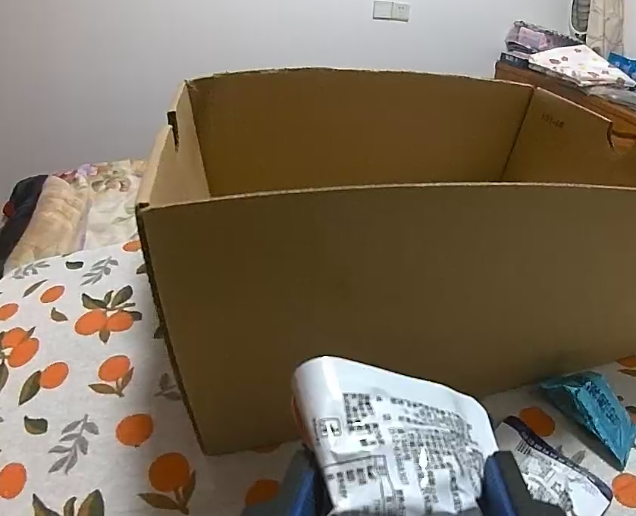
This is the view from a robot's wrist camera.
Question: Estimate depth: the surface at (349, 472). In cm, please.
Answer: It's roughly 9.8 centimeters from the lens.

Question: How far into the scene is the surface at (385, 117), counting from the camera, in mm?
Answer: Roughly 376 millimeters from the viewpoint.

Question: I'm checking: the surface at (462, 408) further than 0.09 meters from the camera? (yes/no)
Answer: Yes.

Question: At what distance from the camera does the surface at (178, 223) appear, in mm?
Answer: I'd say 135 millimeters.

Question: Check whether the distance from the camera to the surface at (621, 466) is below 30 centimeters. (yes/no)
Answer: Yes.

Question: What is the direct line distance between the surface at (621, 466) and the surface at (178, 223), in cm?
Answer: Around 22.8 centimeters.

